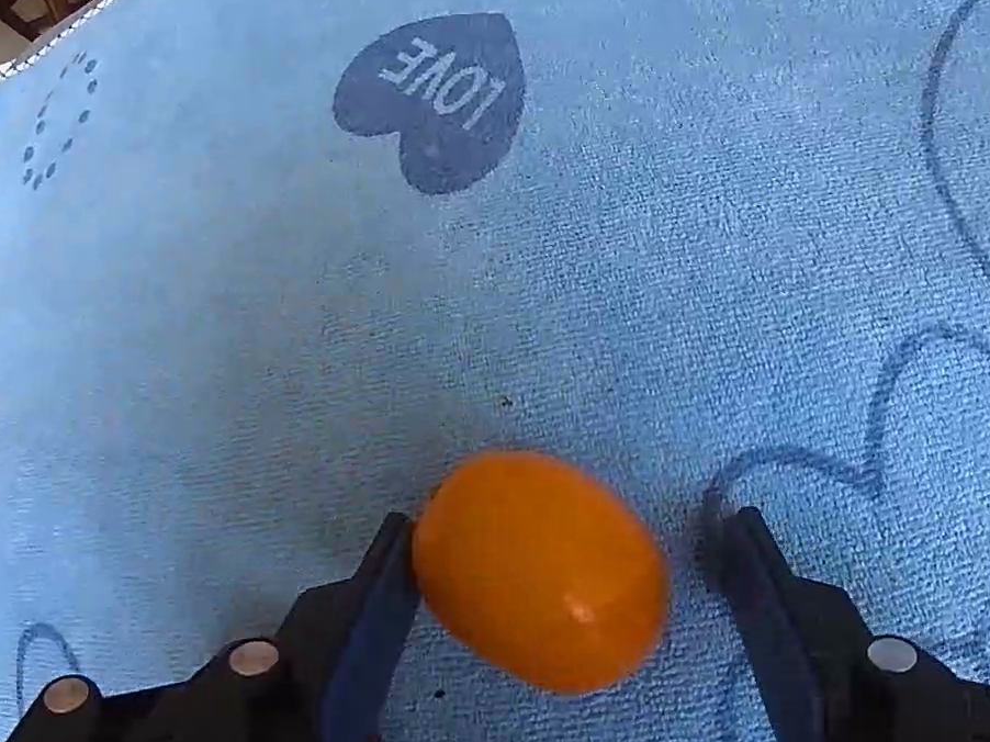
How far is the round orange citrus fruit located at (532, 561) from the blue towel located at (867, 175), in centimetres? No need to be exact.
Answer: About 12 centimetres
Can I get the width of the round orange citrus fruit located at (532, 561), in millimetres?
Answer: About 43 millimetres
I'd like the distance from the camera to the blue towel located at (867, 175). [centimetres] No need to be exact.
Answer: About 15 centimetres
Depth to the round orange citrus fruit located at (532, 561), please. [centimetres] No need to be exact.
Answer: About 10 centimetres
